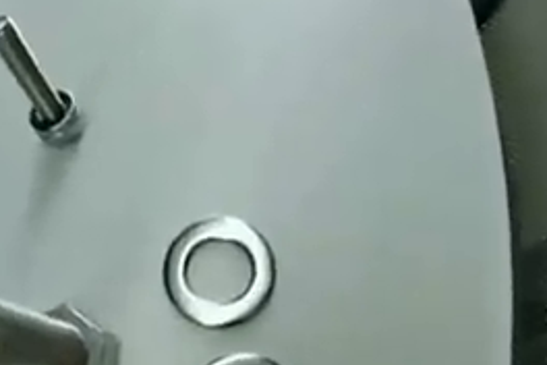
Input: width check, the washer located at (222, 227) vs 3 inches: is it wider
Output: no
